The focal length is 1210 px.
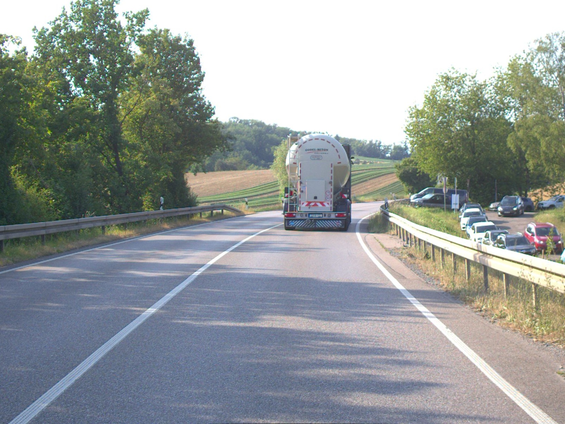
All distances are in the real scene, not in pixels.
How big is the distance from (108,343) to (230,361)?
184 cm

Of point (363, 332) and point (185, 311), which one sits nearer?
point (363, 332)

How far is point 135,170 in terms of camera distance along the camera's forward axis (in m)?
59.0

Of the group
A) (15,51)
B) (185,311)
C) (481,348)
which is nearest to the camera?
(481,348)

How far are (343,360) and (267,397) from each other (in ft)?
7.06

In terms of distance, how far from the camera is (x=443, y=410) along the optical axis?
29.3 feet

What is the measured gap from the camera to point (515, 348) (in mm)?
12660

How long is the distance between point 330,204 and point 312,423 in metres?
37.6

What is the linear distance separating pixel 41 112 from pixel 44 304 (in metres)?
24.6

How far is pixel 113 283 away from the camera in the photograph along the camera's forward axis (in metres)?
21.3

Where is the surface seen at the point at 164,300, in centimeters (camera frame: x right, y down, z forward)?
(-177, 131, 1807)

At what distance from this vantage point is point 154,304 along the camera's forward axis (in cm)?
1738

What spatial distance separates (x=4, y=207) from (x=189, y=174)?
1316 inches

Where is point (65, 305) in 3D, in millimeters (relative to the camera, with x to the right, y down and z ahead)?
(-3069, 1306, 17098)

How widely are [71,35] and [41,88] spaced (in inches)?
653

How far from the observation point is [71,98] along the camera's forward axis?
51123 millimetres

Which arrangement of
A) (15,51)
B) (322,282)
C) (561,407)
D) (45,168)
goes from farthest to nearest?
(45,168) > (15,51) > (322,282) > (561,407)

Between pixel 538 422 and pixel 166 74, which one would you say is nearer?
pixel 538 422

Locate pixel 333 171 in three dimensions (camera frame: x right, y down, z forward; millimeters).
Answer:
(1951, -1528, 46408)

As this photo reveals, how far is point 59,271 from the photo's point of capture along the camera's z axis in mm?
24318

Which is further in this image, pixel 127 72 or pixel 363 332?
pixel 127 72

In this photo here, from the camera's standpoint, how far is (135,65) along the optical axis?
59.4 metres

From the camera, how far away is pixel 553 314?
13.0m
